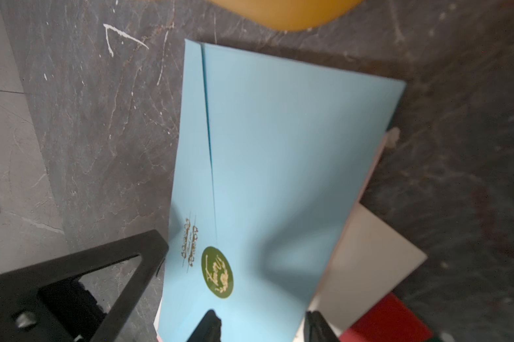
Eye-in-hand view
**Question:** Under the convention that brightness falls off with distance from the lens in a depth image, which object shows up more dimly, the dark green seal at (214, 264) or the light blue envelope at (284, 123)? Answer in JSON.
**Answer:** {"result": "the dark green seal"}

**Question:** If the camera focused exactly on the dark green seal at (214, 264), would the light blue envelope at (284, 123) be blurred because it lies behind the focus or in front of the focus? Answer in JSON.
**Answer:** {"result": "in front of the focus"}

